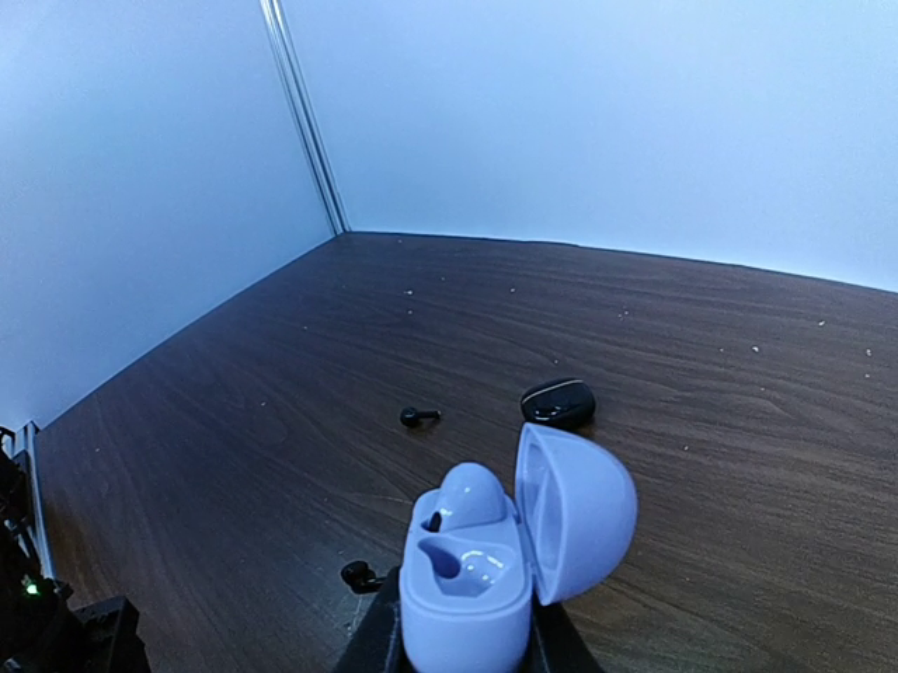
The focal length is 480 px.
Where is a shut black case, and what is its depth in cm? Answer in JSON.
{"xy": [559, 403], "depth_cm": 33.6}
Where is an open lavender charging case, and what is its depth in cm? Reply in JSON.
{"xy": [470, 589], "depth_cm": 6.9}
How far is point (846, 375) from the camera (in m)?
0.299
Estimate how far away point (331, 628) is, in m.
0.239
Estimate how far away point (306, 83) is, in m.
0.820
